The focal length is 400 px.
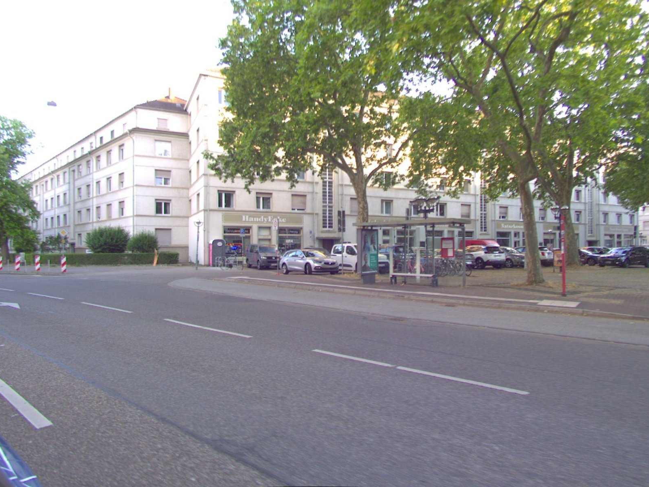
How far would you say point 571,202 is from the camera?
28290 millimetres

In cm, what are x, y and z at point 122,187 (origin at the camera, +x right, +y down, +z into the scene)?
(-2217, -595, 4393)

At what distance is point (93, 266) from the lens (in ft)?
114

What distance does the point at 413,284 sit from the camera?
1651cm

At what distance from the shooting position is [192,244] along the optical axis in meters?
40.5

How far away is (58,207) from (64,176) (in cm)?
543

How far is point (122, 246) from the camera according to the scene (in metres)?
37.4

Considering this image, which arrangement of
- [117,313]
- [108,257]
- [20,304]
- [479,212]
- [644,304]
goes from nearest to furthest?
[117,313] → [644,304] → [20,304] → [108,257] → [479,212]

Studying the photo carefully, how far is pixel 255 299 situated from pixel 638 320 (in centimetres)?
1018

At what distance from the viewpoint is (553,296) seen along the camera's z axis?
1228cm

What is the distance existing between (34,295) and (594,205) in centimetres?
6889

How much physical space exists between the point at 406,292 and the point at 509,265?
18.0 metres

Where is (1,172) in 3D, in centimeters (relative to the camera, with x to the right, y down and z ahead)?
(-3516, -751, 4328)

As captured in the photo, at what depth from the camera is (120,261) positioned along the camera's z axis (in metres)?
34.2

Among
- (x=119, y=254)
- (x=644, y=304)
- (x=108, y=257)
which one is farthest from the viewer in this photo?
(x=119, y=254)

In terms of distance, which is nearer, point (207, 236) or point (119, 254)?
point (207, 236)

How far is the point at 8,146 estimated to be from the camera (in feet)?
149

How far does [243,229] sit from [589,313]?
30.2 meters

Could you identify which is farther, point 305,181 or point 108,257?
point 305,181

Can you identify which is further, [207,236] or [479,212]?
[479,212]

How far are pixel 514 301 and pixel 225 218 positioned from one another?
28380 millimetres

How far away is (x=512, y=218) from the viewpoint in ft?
172

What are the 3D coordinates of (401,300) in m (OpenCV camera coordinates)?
(2.48, 1.80, 13.10)
